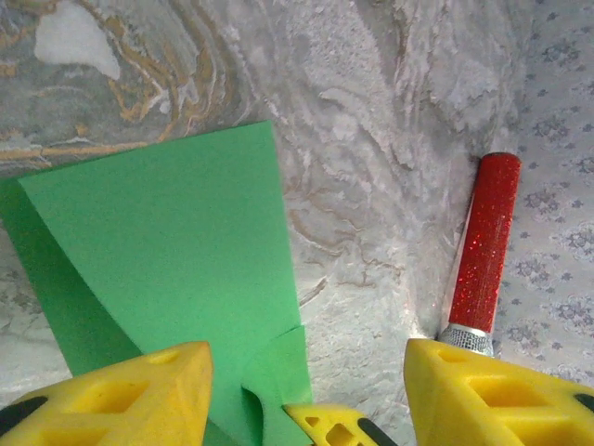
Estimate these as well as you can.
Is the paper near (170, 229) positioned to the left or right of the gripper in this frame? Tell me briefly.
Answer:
The paper near (170, 229) lies to the gripper's left.
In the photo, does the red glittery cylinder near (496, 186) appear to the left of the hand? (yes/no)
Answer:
no
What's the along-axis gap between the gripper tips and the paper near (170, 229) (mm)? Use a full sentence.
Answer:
In the pointing direction, the distance still to close between the jaws and the paper near (170, 229) is 45 mm.
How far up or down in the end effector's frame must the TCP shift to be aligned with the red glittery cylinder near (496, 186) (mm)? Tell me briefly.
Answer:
It's 53 mm down.
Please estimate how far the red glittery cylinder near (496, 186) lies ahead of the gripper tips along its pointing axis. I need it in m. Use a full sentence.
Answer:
The remaining forward travel before the fingers are even with the red glittery cylinder near (496, 186) is 0.284 m.
